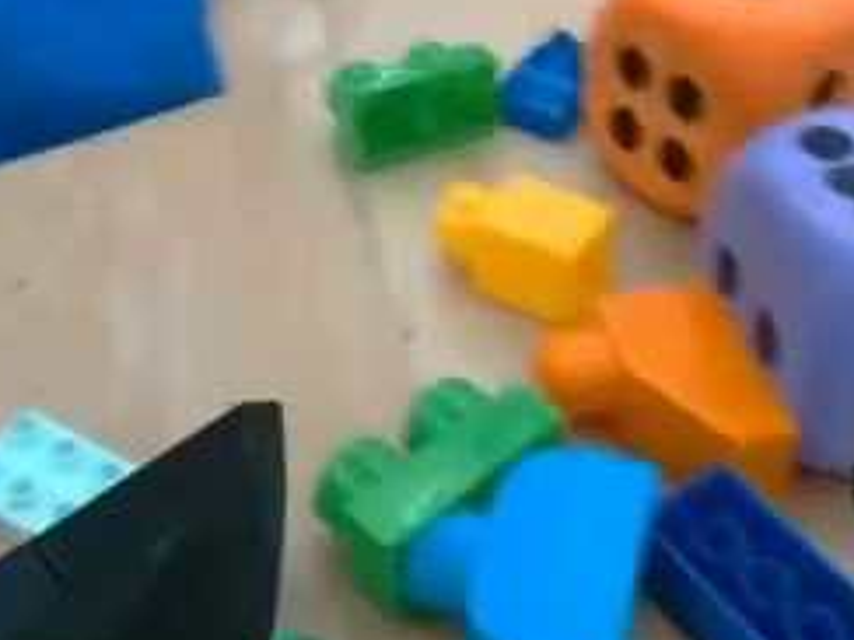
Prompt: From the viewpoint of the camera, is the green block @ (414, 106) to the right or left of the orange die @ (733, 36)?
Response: Left

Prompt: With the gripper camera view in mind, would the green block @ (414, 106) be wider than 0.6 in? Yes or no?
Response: Yes

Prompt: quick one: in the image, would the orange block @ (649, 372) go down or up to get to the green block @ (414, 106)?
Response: Up

